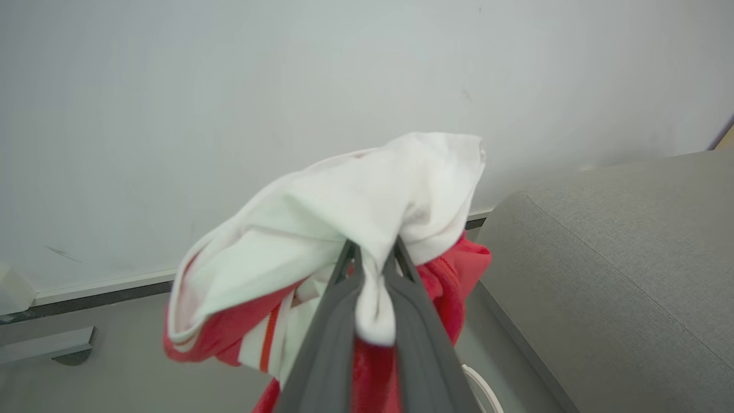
The image puts the spot at x=507, y=318 at a depth of 59 cm.
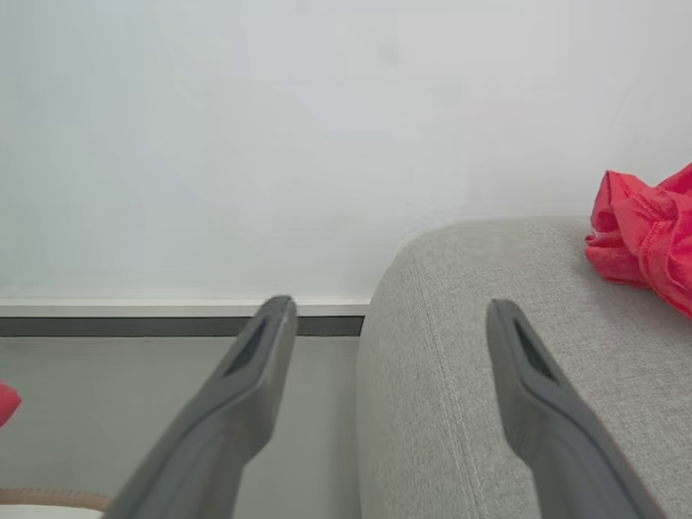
The image puts the spot at x=87, y=279 at a depth of 75 cm.
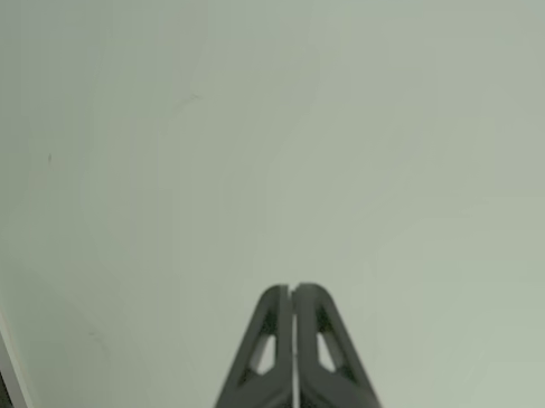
The image puts the spot at x=410, y=375 at a depth of 80 cm.
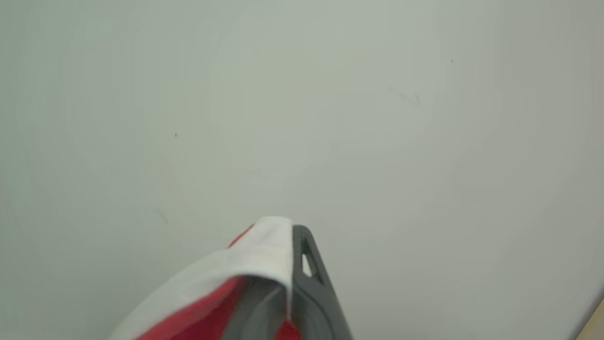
The image puts the spot at x=422, y=253 at a depth of 71 cm.
